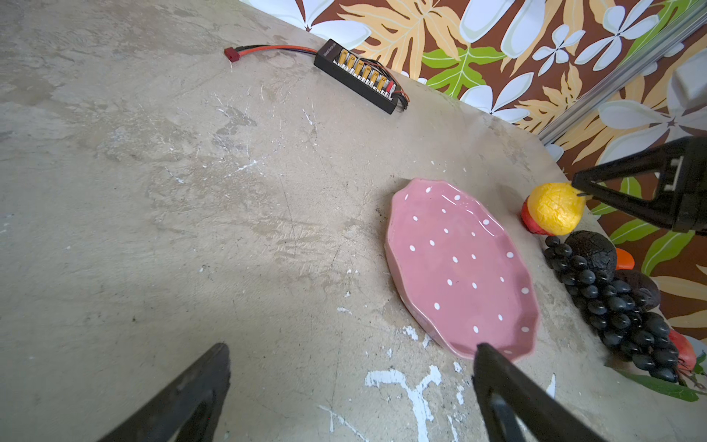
Am I, at my fingertips, closer than 40 centimeters to the pink polka-dot fruit bowl @ column 460, row 273? Answer yes or no.
=> Yes
Next target the black connector board @ column 359, row 74: what gripper-frame move gets the fingertips there?
=> Right: 1.2 centimeters; up: 10.1 centimeters; forward: 38.3 centimeters
